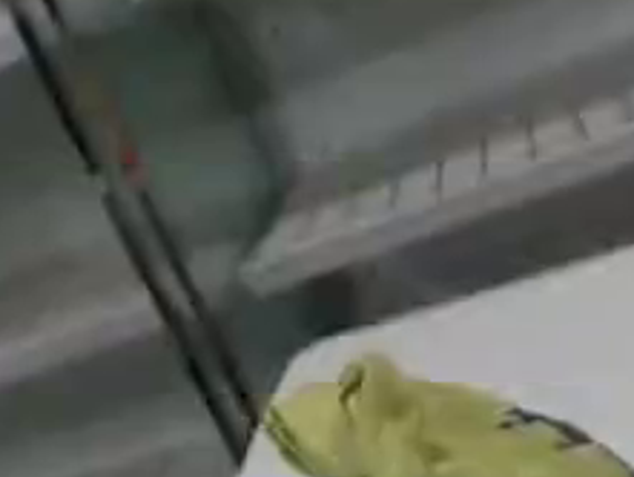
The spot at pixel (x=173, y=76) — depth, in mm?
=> I'd estimate 1192 mm.
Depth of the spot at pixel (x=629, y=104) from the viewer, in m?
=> It's roughly 1.073 m from the lens.
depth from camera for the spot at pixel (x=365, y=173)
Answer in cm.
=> The spot at pixel (x=365, y=173) sits about 127.8 cm away.
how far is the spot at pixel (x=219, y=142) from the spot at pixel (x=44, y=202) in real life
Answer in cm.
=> I get 38.3 cm.
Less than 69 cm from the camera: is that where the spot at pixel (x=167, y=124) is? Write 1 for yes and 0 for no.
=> 0
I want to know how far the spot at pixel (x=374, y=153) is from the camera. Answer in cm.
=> Close to 134.9 cm.
